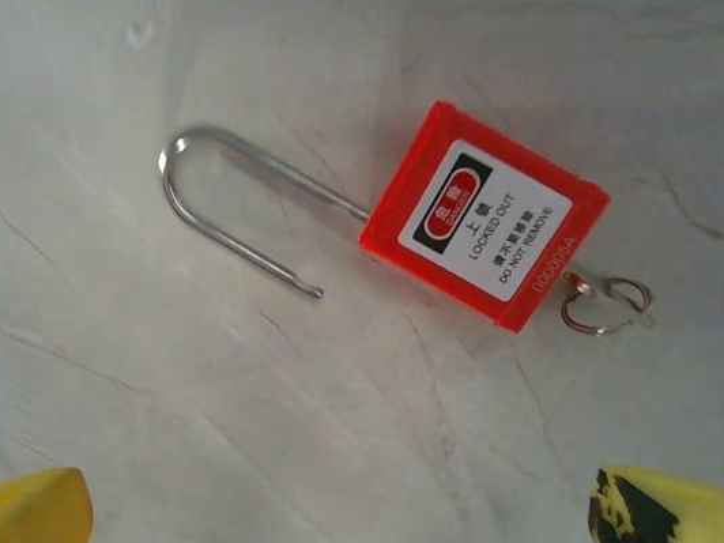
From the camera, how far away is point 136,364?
162 millimetres

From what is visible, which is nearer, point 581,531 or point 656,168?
point 656,168

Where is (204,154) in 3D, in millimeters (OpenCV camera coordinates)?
(-44, -32, 147)

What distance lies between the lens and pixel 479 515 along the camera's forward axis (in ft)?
0.536

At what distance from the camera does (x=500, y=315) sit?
5.06 inches

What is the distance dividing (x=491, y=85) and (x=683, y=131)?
0.049 meters

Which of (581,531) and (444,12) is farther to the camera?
(581,531)

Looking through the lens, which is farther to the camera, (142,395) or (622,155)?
(142,395)

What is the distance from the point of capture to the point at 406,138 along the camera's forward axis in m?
0.143

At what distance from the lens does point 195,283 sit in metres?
0.155

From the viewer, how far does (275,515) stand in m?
0.169

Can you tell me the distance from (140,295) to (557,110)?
12.6cm

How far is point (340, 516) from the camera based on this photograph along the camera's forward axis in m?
0.167

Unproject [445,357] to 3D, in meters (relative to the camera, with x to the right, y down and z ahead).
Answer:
(0.024, 0.025, 0.154)

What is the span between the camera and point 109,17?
5.58 inches

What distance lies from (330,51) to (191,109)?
0.041m

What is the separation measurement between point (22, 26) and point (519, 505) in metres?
0.199

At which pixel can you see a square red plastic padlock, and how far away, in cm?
(486, 218), 12.5 cm

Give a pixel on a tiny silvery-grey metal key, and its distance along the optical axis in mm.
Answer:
(615, 309), 148 mm
